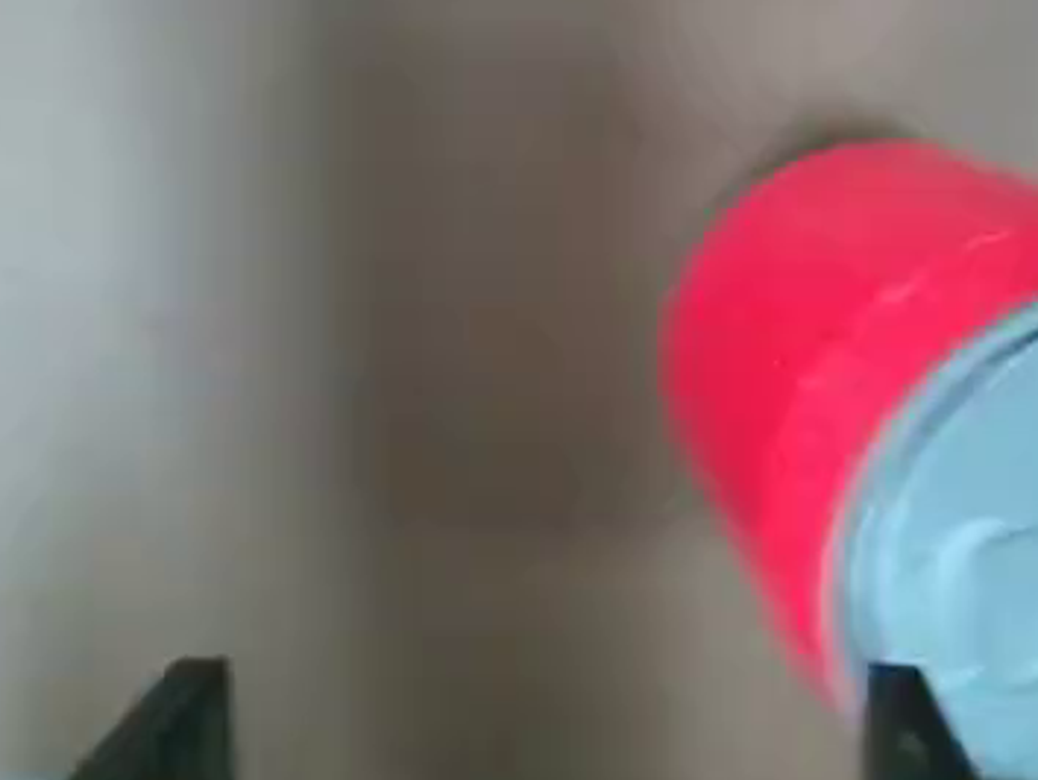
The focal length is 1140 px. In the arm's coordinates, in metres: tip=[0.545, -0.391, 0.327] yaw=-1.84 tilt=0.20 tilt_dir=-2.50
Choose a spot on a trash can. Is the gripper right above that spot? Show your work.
Trash can: at (1021, 482)
Where the gripper would land: (483, 248)
Error right in the image: about 0.135 m
Error up in the image: about -0.029 m
Image right, in the arm's axes = (cos(yaw), sin(yaw)) = (cos(-1.84), sin(-1.84)) = (-0.266, -0.964)
Image up, in the arm's axes = (-sin(yaw), cos(yaw)) = (0.964, -0.266)
Move = error right * image right + error up * image up = 0.135 * (-0.266, -0.964) + (-0.029) * (0.964, -0.266) = (-0.064, -0.122) m
Target = tip + move = (0.545, -0.391) + (-0.064, -0.122) = (0.481, -0.513) m
Length of the move = sqrt((-0.064)^2 + (-0.122)^2) = 0.138 m
Lined up (within 0.02 m)? 0.138 >= 0.02, so no
